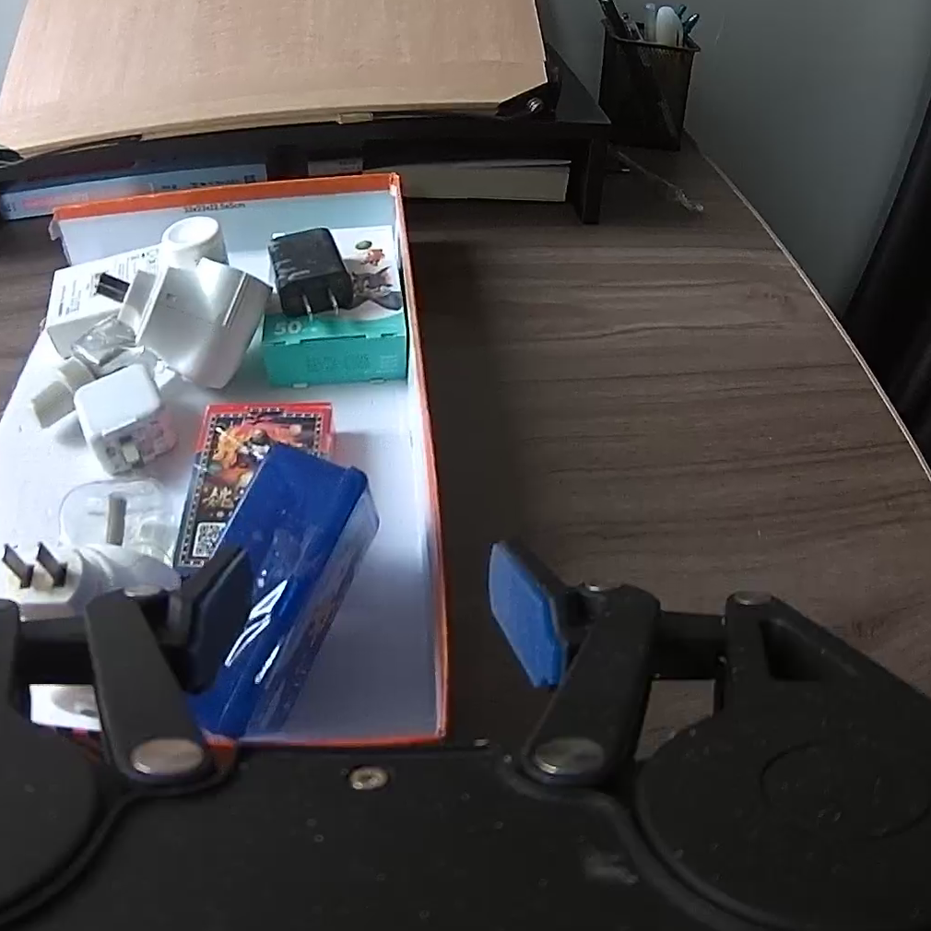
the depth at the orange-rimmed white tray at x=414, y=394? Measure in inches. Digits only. 11.4
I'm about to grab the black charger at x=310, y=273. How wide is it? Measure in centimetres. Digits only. 3.4
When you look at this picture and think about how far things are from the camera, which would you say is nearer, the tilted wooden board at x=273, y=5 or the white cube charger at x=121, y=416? white cube charger
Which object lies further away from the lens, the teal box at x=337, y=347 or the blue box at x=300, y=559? teal box
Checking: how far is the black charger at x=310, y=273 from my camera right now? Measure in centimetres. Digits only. 32.3
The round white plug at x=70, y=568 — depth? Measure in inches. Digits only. 7.6
